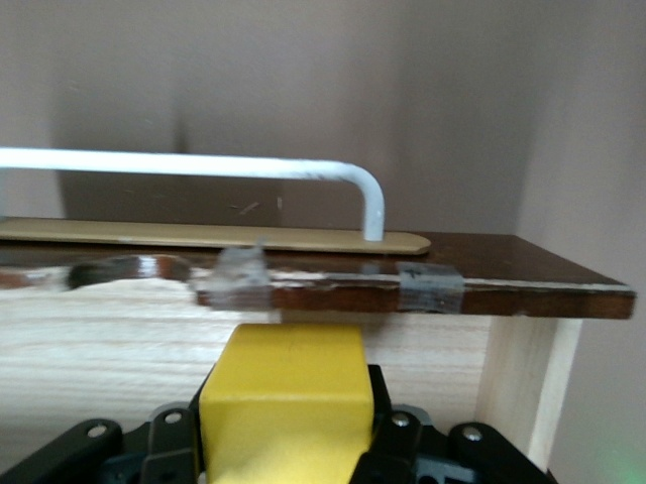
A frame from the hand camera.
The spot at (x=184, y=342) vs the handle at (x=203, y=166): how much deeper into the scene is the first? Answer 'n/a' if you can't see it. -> The gap is 4.6 centimeters.
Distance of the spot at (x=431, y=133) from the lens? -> The camera is 29.3 centimeters from the spot at (x=431, y=133).
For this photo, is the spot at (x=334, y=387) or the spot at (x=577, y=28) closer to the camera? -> Closer: the spot at (x=334, y=387)
